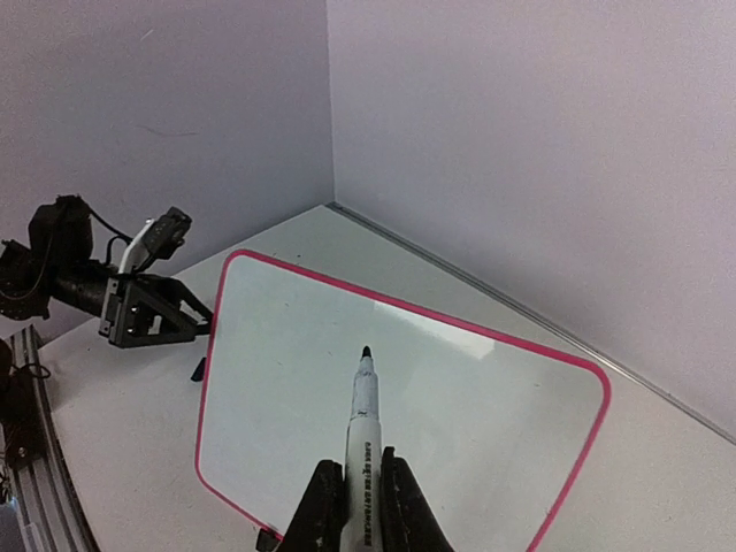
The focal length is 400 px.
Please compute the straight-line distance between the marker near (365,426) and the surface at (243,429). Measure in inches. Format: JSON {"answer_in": 11.7}
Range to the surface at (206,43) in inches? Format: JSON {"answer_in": 22.6}
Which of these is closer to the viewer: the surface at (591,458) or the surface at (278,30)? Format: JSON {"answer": "surface at (591,458)"}
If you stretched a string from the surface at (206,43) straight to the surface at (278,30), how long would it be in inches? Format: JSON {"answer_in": 6.0}
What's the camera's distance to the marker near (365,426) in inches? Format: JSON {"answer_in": 4.1}
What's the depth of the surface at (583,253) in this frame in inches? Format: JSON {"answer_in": 21.2}
